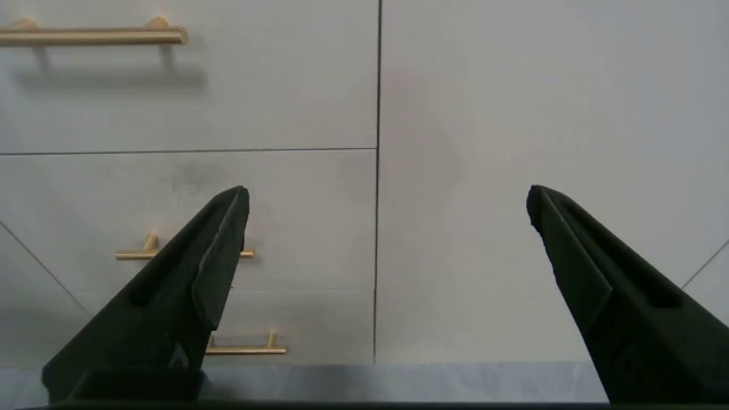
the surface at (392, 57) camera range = 26.7 centimetres
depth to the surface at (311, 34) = 25.4 centimetres
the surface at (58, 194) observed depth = 36.4 centimetres
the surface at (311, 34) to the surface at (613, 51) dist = 21.7 centimetres
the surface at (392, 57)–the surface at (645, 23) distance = 17.4 centimetres
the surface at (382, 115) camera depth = 30.4 centimetres
